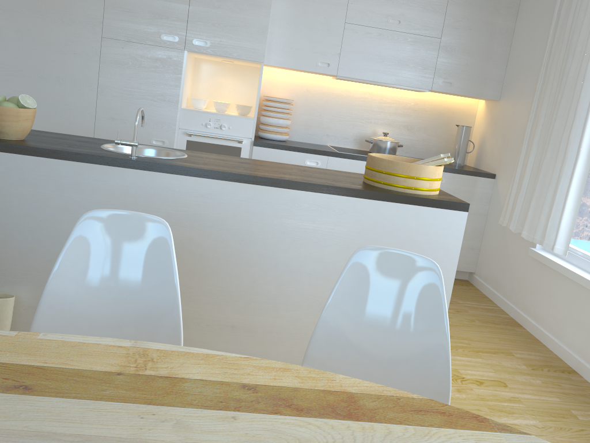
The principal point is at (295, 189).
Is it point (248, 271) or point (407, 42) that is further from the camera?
point (407, 42)

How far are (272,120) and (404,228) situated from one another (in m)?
2.20

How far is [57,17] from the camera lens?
12.1 ft

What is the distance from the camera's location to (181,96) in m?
3.89

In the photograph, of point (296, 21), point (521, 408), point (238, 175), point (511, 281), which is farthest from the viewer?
point (296, 21)

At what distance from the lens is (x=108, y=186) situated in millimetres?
2161

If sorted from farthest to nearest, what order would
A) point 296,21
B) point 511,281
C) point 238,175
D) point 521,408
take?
point 296,21 > point 511,281 > point 521,408 > point 238,175

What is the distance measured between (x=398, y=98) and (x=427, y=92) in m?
0.37

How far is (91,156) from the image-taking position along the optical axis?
213 cm

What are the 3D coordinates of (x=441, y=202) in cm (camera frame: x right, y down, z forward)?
(66, 6, 230)

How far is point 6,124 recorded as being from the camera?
216cm

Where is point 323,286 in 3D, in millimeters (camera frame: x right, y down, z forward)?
(130, 445, 2323)

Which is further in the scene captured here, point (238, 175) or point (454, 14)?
point (454, 14)

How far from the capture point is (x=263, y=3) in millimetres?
3797

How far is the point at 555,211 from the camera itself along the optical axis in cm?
319

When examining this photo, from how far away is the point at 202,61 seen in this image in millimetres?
4393

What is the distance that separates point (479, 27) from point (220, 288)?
10.4ft

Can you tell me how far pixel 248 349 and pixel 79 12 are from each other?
2.78 m

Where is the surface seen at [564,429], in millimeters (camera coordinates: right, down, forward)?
(1238, 1100, 2338)

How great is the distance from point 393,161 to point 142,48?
7.59 feet

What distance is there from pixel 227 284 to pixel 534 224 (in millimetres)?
2164

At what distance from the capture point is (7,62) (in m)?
3.72

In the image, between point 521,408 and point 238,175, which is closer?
point 238,175
